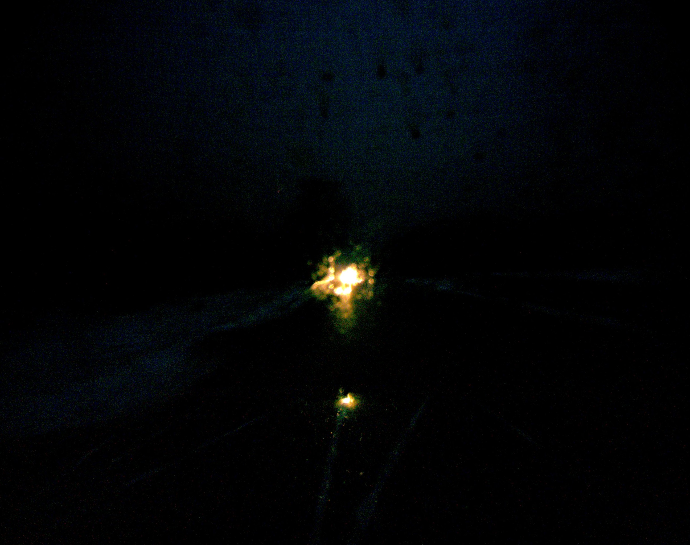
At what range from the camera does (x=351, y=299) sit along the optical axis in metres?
14.2

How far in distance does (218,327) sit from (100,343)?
138 inches

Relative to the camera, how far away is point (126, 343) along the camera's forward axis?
25.0ft

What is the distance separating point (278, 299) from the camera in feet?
54.7

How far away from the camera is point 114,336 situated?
8.75 metres

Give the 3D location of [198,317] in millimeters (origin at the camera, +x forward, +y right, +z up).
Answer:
(11853, -7213, -2055)

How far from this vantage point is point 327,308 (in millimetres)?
11119

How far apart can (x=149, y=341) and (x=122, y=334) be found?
7.30 ft

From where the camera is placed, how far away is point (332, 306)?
11.7 m

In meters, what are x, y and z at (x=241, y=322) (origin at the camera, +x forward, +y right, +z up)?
(9.11, -3.94, -1.79)

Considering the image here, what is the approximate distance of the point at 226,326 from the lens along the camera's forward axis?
855cm

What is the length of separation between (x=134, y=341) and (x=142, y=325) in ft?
11.5

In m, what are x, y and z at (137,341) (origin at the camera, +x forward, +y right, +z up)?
(7.81, -6.74, -2.14)

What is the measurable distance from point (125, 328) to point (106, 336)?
63.8 inches

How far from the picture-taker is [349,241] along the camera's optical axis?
124 ft

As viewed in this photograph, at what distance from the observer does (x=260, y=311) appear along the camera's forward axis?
1202cm
